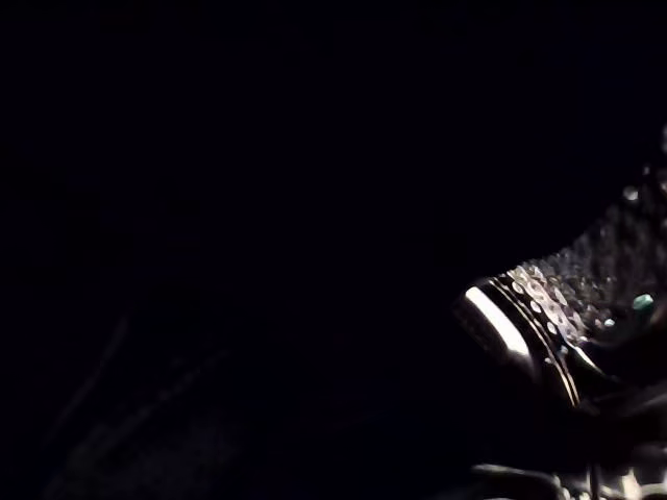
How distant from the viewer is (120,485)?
0.107 metres

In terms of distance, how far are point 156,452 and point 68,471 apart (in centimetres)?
3.7

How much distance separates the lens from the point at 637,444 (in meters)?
0.115

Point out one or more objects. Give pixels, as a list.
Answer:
- perforated drum (563, 302)

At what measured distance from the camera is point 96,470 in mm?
106

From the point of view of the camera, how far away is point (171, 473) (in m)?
0.113

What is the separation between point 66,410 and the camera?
0.091m

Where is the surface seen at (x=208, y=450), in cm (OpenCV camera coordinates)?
(-4.9, 6.7, 12.1)

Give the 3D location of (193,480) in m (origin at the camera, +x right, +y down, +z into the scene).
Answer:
(-0.052, 0.074, 0.114)

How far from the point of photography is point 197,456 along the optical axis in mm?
118

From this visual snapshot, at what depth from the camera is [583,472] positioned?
114 mm

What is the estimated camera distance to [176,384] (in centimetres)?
12.8
